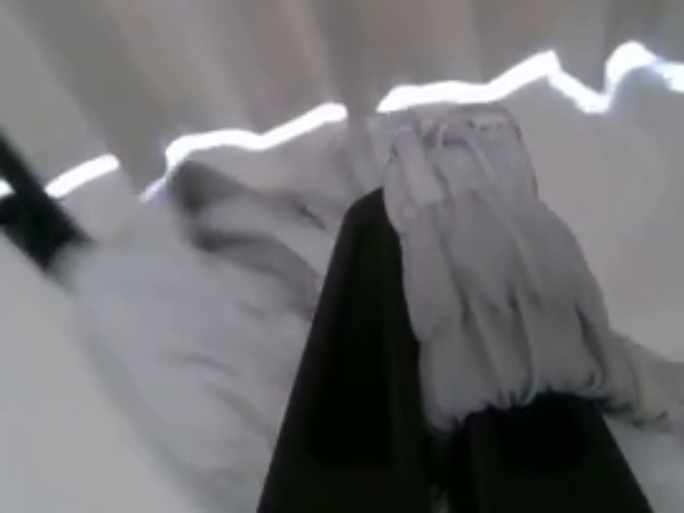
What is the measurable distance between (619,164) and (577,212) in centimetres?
12.0

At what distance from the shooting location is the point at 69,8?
1.20 meters

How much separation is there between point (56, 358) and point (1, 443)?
158 mm

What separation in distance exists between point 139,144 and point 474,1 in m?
0.62

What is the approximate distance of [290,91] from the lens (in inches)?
55.62

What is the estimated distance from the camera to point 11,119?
136.7cm

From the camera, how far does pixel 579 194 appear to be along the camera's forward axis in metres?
1.32

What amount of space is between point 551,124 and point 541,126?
0.067 feet

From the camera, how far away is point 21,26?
1175mm

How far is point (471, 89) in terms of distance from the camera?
56.50 inches

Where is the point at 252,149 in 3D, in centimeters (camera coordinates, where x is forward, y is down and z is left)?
(147.9, -19.3, 15.8)

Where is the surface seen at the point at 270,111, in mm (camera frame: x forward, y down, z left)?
(1445, -256, 124)

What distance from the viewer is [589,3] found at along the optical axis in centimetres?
127.4

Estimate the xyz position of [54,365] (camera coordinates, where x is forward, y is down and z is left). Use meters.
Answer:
(1.369, 0.183, 0.478)

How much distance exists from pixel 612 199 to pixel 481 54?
1.073 feet

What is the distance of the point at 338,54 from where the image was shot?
51.86 inches

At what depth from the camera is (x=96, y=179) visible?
4.957 ft

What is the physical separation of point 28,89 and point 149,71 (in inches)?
7.61
